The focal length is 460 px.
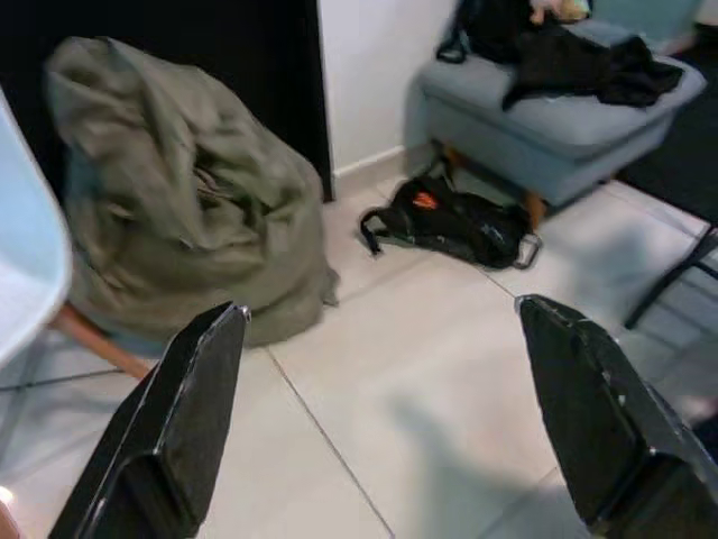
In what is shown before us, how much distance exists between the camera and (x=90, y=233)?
78.3cm

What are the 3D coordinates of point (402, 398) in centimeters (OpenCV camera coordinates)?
(8.0, 25.3, 88.7)

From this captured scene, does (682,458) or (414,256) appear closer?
(682,458)

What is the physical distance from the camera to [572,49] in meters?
0.974

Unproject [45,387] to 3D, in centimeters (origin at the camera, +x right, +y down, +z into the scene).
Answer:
(-61.5, 23.3, 88.1)

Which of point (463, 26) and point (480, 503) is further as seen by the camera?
point (463, 26)

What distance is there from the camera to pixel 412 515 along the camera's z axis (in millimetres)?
753

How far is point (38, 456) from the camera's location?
2.606 feet

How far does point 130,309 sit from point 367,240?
575 millimetres

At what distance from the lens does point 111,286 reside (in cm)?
84.4

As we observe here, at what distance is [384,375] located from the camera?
921mm

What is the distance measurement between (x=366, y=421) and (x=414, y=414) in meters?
0.093

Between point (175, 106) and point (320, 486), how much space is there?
0.701m

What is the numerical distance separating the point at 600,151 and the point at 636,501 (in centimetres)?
107.3

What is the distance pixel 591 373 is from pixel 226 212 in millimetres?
782

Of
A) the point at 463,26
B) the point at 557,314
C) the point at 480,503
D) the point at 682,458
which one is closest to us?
the point at 682,458

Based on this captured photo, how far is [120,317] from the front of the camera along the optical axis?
841 millimetres

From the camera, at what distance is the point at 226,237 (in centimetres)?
79.7

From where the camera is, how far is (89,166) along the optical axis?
74.1 centimetres

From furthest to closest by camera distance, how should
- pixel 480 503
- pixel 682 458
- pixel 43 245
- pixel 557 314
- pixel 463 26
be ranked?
pixel 463 26 → pixel 480 503 → pixel 43 245 → pixel 557 314 → pixel 682 458

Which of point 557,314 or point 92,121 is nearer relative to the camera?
point 557,314

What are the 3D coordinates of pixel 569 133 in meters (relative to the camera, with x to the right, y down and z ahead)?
(0.435, -0.283, 0.944)

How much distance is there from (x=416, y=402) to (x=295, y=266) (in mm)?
354
